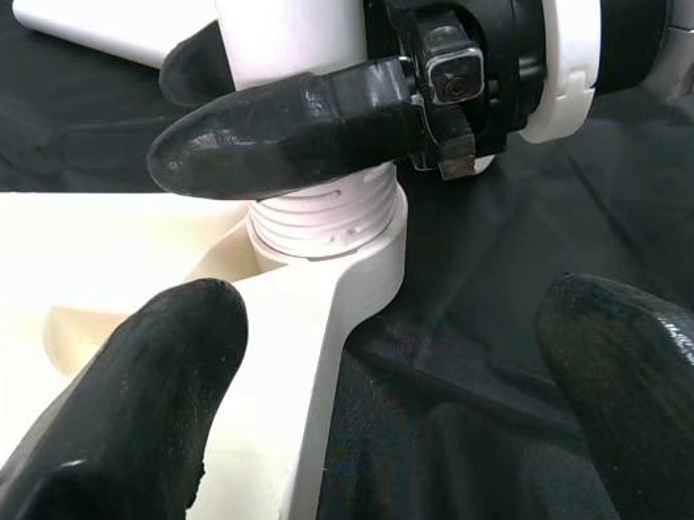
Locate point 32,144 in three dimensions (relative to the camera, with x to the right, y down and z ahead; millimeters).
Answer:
(-189, -70, 321)

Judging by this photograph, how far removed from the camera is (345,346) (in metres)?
0.203

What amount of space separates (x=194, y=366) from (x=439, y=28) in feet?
0.304

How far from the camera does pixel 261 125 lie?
131mm

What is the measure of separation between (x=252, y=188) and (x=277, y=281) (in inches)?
1.91

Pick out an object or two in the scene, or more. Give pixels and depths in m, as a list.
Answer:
- corner socket (354, 271): 0.184 m

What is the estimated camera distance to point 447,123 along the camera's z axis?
131 millimetres

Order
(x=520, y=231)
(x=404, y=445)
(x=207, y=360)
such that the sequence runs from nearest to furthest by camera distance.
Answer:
(x=207, y=360)
(x=404, y=445)
(x=520, y=231)

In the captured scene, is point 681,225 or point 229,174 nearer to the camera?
point 229,174

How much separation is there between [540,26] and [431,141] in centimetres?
3.6

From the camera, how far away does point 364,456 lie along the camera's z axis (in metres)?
0.172

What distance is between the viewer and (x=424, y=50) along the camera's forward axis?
0.121 metres

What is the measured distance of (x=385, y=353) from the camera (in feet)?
0.654

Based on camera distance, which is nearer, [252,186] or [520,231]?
[252,186]

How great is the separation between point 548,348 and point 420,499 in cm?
8.6

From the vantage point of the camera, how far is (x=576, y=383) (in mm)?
85

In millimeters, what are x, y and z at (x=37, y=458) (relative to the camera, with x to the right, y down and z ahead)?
(-32, 21, 55)

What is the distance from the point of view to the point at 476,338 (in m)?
0.199
